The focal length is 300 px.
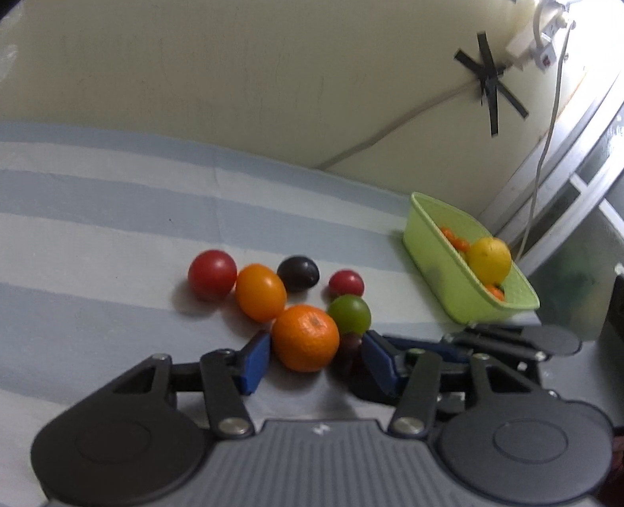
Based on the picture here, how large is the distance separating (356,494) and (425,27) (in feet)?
1.437

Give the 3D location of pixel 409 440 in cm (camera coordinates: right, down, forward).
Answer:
(2.1, 4.1, 5.3)

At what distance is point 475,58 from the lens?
321 millimetres

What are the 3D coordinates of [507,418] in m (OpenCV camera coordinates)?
(0.046, 0.039, 0.051)

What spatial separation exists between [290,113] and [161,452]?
369 mm

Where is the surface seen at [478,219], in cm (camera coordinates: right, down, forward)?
(39.4, -8.6, 62.3)

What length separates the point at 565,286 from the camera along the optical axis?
433 mm

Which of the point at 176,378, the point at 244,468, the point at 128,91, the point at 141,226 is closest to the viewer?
the point at 244,468

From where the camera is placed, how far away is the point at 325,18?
0.843ft

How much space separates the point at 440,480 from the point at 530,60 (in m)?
0.519

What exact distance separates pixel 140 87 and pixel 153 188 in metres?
0.149

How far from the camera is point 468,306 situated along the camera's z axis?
250mm

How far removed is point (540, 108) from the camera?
410mm

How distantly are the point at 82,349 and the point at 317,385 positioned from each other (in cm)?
13.4

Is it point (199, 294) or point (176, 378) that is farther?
point (199, 294)

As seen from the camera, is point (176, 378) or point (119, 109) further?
point (119, 109)

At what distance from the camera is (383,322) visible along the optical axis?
22.6 centimetres

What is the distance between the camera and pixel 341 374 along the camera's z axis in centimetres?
17.1

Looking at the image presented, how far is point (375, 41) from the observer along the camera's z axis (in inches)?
11.41

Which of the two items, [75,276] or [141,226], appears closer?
[75,276]

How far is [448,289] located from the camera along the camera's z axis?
269 millimetres

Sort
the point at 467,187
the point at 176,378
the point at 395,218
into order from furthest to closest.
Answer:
the point at 467,187, the point at 395,218, the point at 176,378

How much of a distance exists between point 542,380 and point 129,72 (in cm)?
44.2
